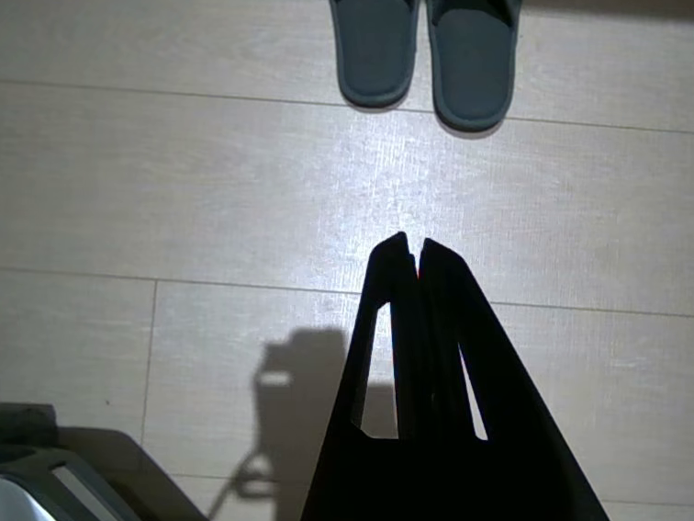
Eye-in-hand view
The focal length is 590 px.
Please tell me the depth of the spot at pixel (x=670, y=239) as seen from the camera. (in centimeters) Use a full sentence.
Measured from the camera, the spot at pixel (x=670, y=239) is 61.9 cm away.
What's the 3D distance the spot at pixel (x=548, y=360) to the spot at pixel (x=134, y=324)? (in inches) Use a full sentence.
The distance of the spot at pixel (x=548, y=360) from the spot at pixel (x=134, y=324) is about 17.1 in.
